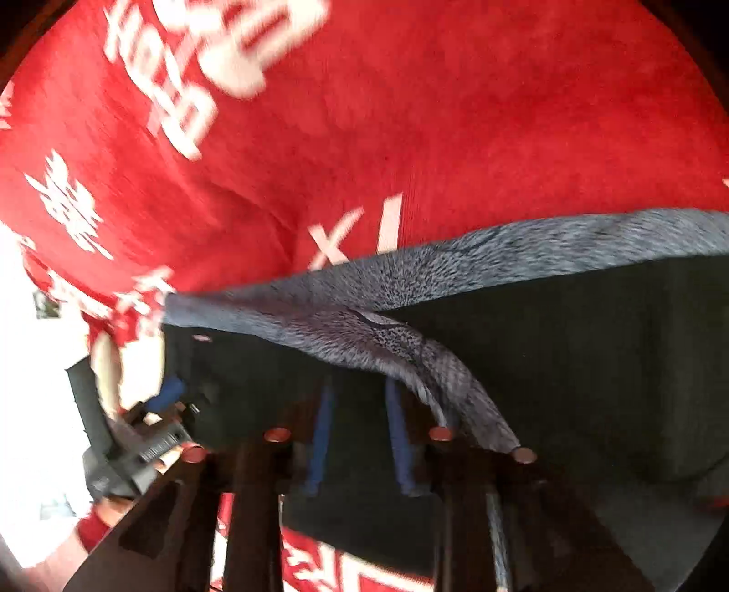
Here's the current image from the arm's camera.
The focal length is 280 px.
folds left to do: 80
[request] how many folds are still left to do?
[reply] 80 folds
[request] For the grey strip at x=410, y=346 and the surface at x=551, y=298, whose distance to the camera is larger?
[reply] The grey strip at x=410, y=346 is deeper.
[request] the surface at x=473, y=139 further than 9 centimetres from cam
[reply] Yes
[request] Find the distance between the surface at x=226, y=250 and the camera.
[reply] Around 31.4 centimetres.
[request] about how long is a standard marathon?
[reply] about 42.2 kilometres
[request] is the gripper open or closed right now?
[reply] the gripper is open, with a gap between its fingers.
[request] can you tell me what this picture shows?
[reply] a gripper with blue-tipped fingers is over a black item with fuzzy grey strips, which is lying on red fabric with white characters and lettering.
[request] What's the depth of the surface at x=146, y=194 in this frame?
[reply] I'd say 22.0 centimetres.
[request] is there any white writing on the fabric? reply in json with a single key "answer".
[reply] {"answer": "yes"}
